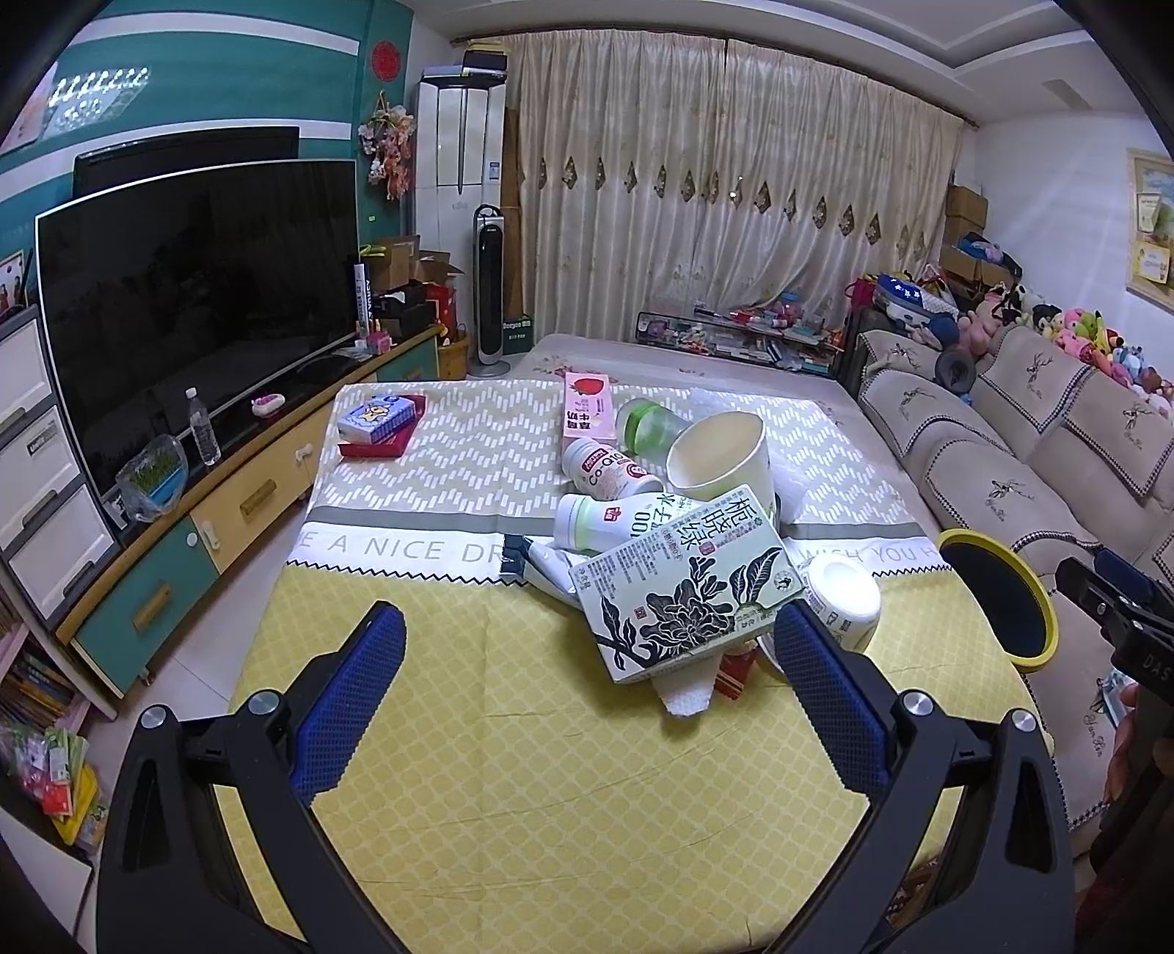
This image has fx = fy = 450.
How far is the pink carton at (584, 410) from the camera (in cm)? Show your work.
Physical size ≈ 4.9 cm
Edges: (565, 410), (613, 410)
Apparent size = 613 − 565 = 48 px
Depth = focal length × physical size ÷ apparent size = 450 × 4.9 ÷ 48 = 45.9 cm
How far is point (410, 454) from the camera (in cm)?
43.5
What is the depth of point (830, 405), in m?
2.032
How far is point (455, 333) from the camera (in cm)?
234.6
